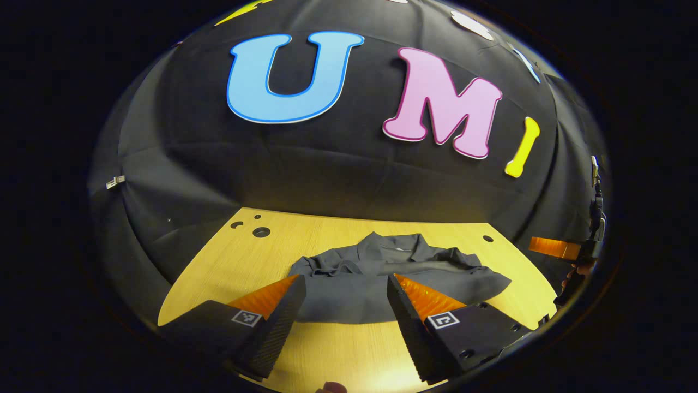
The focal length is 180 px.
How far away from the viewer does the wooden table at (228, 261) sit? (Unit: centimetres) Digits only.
32.1
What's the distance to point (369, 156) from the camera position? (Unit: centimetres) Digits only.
41.5
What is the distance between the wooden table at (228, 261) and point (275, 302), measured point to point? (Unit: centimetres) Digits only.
33.5
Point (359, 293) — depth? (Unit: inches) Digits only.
11.8
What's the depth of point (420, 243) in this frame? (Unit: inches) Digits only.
17.5
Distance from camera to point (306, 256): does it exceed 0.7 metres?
no
